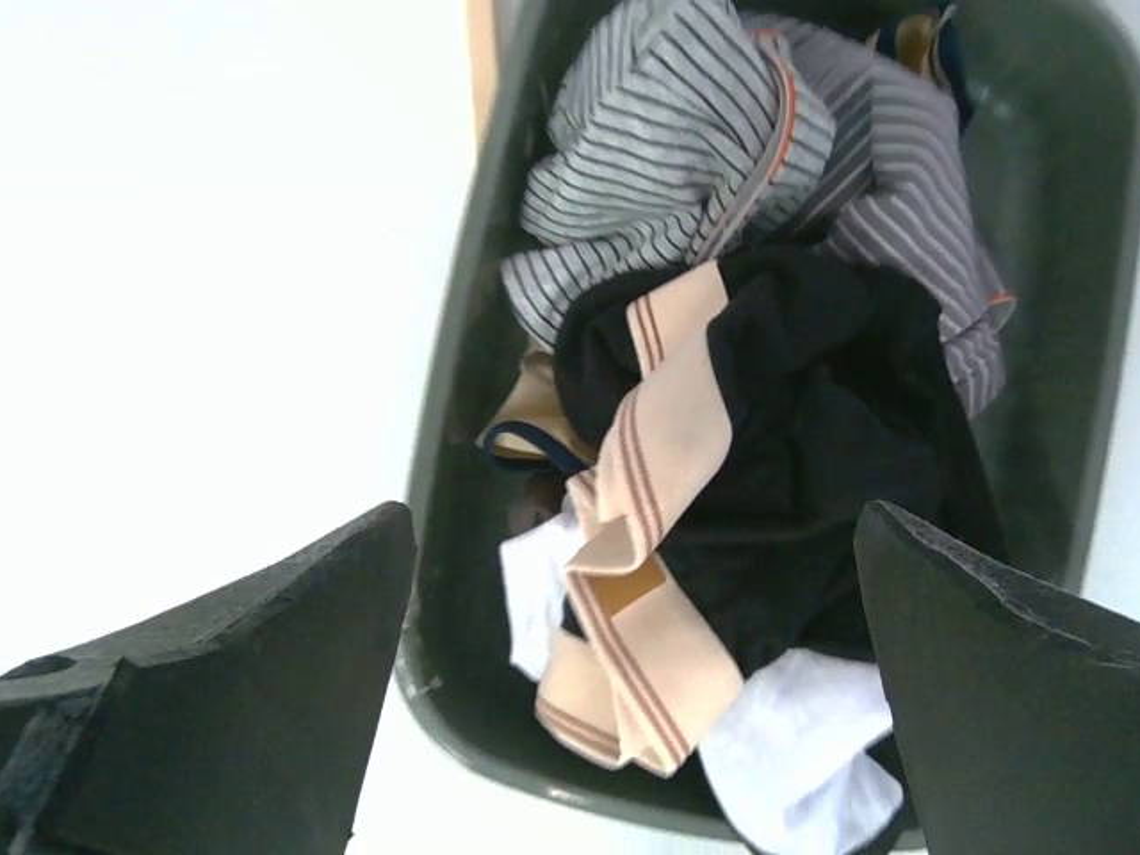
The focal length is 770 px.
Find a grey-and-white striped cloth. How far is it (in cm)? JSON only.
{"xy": [734, 123], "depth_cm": 24.1}
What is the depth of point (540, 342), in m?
0.296
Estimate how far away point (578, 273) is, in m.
0.284
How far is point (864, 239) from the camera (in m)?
0.261
